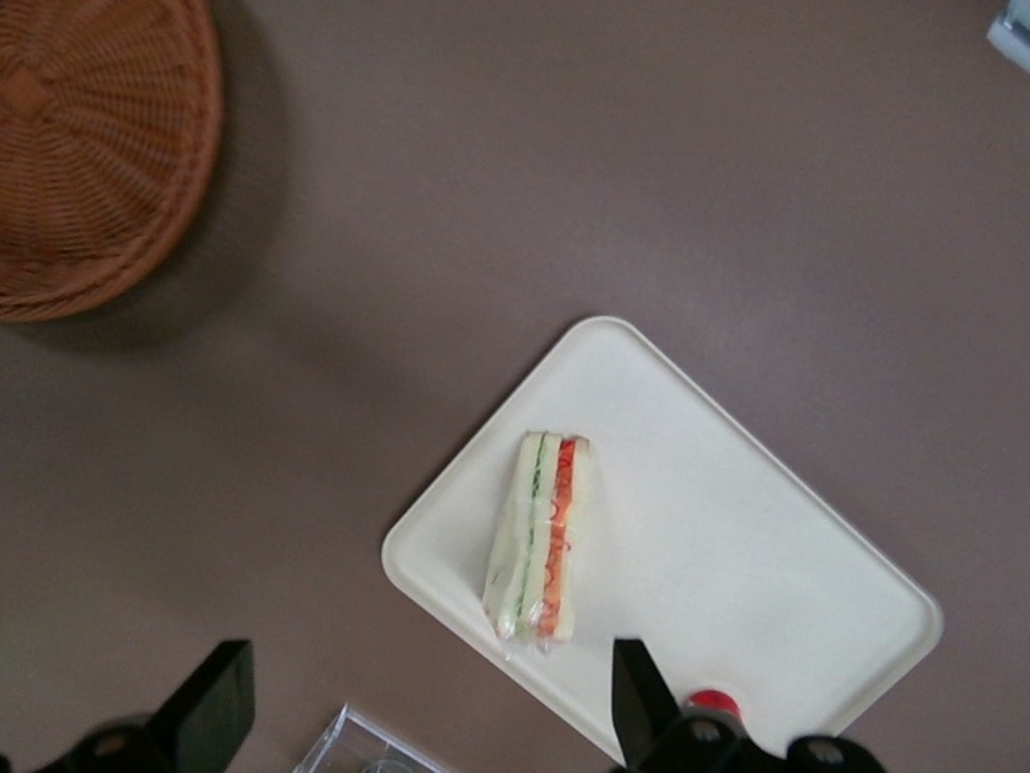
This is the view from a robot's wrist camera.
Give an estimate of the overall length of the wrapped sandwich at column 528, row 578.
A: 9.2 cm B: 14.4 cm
B
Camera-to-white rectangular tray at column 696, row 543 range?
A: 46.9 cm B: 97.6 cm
A
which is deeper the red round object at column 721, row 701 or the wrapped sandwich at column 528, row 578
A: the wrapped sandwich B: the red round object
B
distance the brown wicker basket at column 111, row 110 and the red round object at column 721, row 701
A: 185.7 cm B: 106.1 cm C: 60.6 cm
C
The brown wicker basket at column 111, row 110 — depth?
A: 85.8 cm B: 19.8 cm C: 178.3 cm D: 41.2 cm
D
